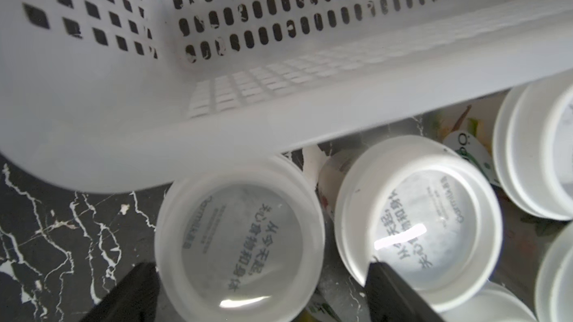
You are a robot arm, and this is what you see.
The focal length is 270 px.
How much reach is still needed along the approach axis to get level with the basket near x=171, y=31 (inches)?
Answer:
4.3 inches
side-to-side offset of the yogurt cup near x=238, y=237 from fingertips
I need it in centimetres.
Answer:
left 1.1 centimetres
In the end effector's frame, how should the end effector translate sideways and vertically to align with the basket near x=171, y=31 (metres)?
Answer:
left 0.056 metres / up 0.060 metres
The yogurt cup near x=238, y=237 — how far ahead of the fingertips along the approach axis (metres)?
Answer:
0.019 metres
